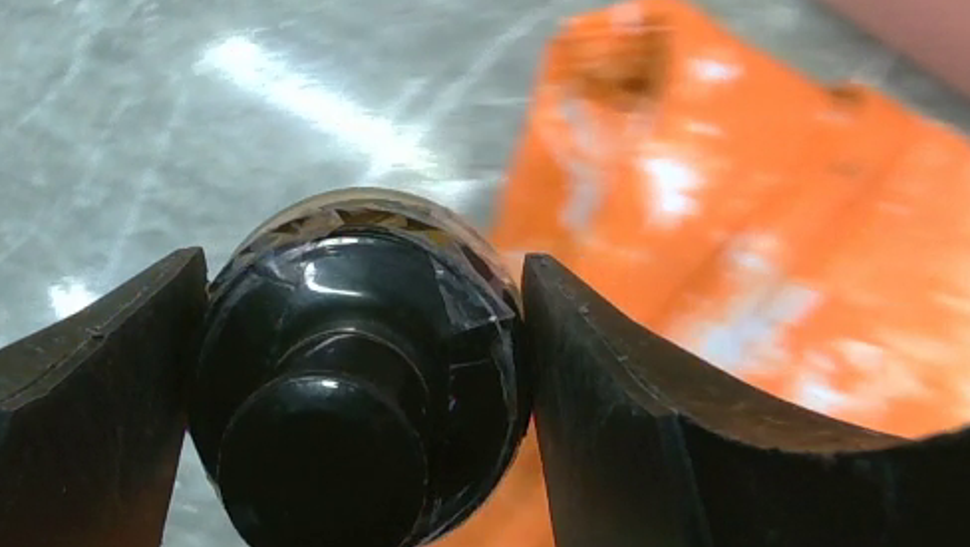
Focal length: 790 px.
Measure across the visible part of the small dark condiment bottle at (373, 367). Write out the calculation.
True size ≈ 5.9 cm
Endpoints: (196, 447), (517, 303)
Size in the image = √((517 - 196)² + (447 - 303)²) = 352 px
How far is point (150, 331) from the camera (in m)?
0.115
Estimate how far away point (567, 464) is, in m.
0.107
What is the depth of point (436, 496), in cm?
12.6
